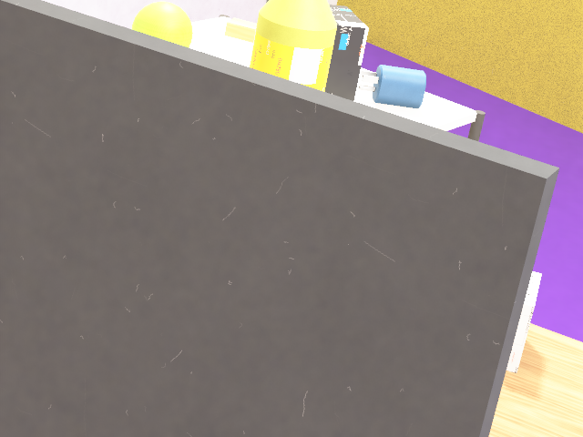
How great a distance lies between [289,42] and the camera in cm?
118.5

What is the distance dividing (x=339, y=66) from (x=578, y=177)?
3390 millimetres

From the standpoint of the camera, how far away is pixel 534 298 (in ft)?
4.62

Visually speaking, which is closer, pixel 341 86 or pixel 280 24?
pixel 280 24

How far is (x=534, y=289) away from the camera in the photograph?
4.687 ft

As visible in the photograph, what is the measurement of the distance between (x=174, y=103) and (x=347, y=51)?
582mm

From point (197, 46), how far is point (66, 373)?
0.69m

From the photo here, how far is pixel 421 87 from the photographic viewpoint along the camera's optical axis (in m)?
1.38

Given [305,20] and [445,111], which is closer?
[305,20]

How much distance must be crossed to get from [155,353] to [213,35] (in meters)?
0.77

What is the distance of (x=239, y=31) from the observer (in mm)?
1505

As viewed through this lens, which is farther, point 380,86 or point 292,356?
point 380,86

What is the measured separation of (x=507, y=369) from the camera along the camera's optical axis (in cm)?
142.0

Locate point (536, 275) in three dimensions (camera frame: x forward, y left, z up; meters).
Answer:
(1.460, -0.239, -0.056)

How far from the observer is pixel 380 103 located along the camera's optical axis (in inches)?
54.75

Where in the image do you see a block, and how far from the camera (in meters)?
[240,29], 1.503 meters

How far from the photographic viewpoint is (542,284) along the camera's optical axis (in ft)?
12.40

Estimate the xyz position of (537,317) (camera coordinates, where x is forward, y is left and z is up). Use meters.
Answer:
(3.590, -0.593, -0.238)
